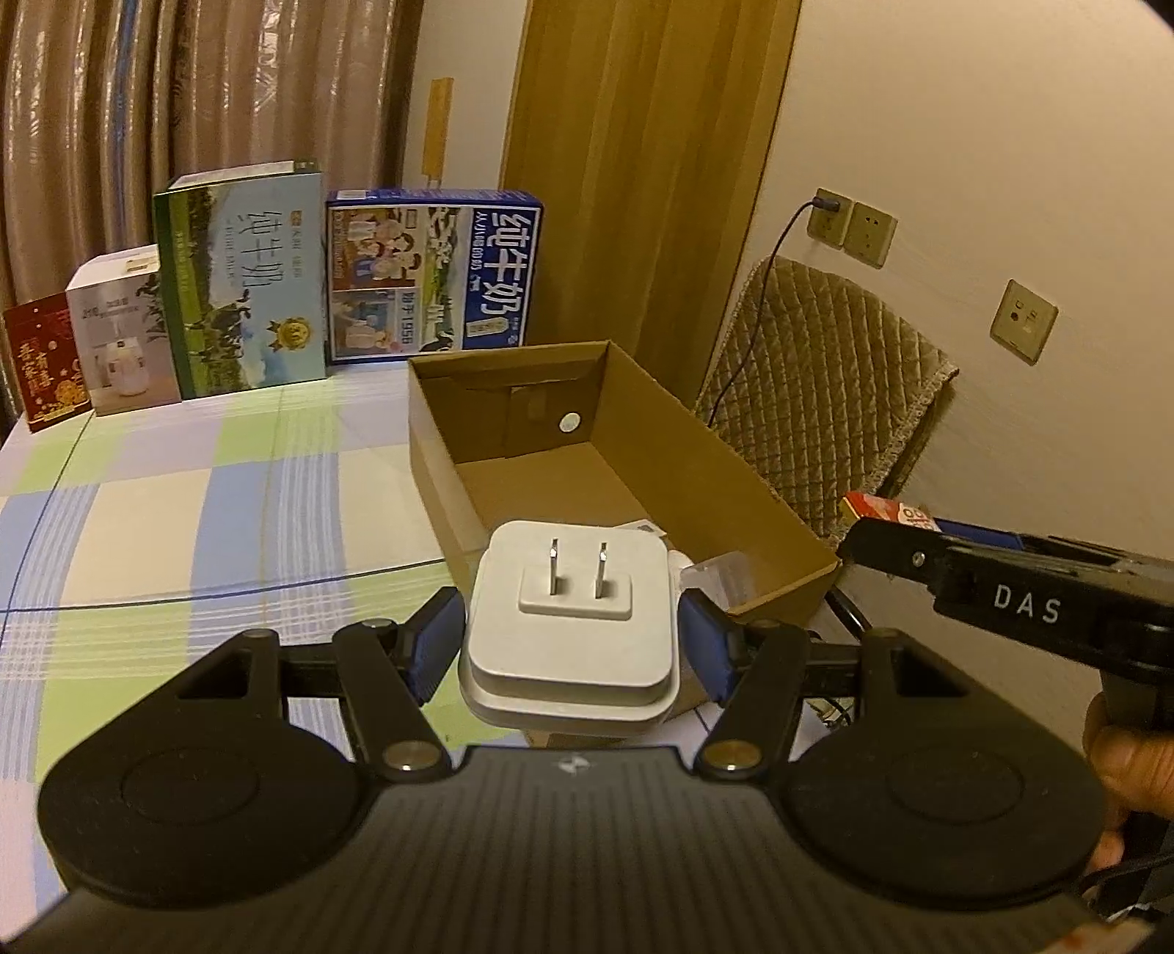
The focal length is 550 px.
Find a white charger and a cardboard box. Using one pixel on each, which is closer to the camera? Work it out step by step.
White charger: at (572, 610), depth ≈ 13.9 cm
Cardboard box: at (495, 459), depth ≈ 57.3 cm
Depths: 13.9 < 57.3
Answer: white charger
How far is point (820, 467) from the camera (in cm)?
79.9
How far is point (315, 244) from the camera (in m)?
0.538
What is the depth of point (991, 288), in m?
0.557
